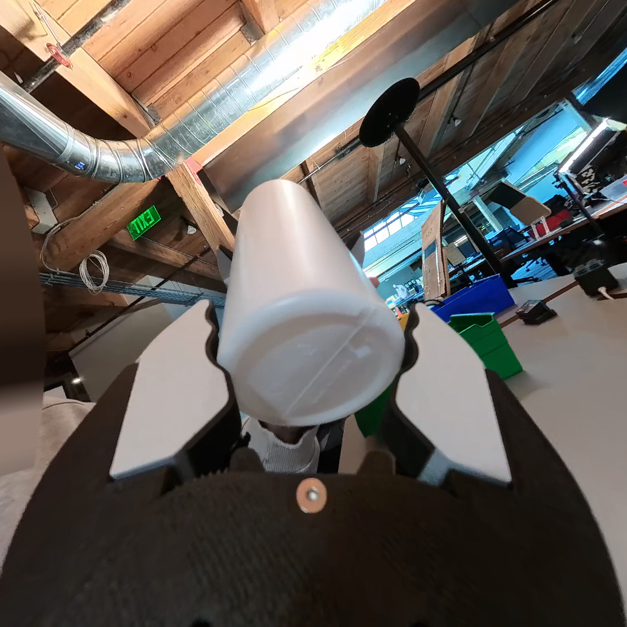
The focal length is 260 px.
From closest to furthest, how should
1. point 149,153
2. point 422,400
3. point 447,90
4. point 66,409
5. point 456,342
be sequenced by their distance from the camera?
1. point 422,400
2. point 456,342
3. point 66,409
4. point 149,153
5. point 447,90

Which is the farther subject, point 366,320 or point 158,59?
point 158,59

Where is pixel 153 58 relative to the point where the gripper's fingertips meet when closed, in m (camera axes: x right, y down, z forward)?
(-1.222, -1.943, 1.867)

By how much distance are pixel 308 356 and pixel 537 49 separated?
25.416ft

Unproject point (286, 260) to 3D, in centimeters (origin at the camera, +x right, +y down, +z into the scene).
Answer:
(-1.1, -2.1, 10.5)

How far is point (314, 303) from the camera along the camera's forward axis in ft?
0.285

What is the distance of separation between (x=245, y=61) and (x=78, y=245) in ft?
6.910

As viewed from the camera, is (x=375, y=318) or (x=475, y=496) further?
(x=375, y=318)

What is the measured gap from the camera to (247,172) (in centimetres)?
237.6

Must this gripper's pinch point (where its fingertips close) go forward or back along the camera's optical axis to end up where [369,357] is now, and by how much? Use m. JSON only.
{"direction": "back", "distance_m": 0.044}

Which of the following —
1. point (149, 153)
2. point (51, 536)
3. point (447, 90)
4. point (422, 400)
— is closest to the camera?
point (51, 536)

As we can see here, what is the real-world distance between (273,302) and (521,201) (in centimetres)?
299.5

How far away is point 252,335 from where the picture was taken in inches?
3.48

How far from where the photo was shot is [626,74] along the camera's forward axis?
117.7 cm

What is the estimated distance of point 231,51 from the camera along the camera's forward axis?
216.8 cm

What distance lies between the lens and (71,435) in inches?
2.54

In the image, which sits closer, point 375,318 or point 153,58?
point 375,318

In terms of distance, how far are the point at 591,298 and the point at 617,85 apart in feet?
4.951

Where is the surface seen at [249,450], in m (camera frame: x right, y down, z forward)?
(-0.015, 0.032, 0.061)

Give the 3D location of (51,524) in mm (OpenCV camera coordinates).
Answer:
(-49, 39, 49)

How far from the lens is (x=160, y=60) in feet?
6.689

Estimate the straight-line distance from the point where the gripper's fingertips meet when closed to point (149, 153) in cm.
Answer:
234.0

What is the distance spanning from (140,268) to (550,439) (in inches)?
193.24

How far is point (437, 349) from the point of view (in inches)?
3.70

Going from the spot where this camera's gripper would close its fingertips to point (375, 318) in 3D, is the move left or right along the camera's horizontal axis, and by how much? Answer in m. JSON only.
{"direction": "right", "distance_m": 0.022}

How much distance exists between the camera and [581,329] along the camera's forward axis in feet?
1.444

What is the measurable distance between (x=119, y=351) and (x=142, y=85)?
3.722m
